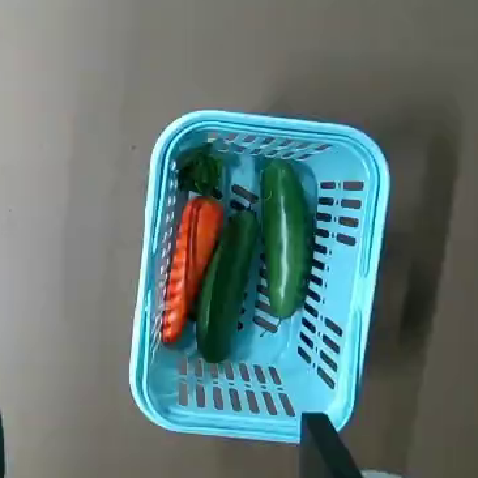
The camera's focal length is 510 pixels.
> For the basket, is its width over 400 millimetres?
No
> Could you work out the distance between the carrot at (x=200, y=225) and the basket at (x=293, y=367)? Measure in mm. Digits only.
187
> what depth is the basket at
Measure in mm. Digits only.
552
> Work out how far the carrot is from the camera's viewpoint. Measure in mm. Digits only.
528
